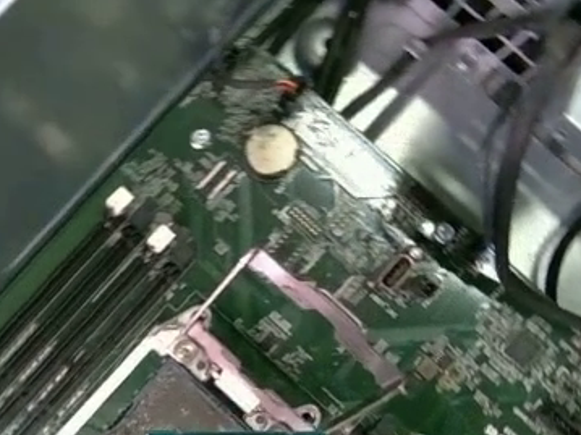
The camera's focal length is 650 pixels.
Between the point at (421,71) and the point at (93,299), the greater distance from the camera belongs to the point at (421,71).
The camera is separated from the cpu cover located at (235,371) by 227 millimeters.
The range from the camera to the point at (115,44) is 171 millimeters.
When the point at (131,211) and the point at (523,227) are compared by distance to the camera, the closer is the point at (131,211).
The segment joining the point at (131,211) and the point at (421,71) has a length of 136 millimeters.
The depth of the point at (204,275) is 244 millimeters.
